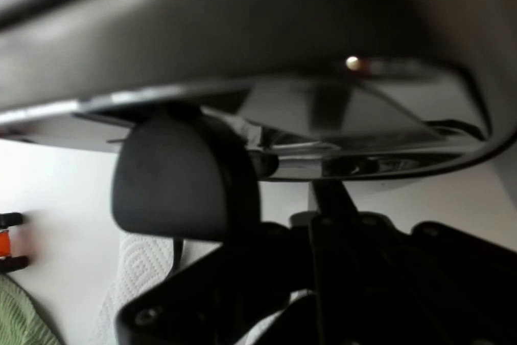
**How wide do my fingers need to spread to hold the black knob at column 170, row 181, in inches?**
Something like 1.3 in.

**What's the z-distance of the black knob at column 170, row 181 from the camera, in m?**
Close to 0.081 m.

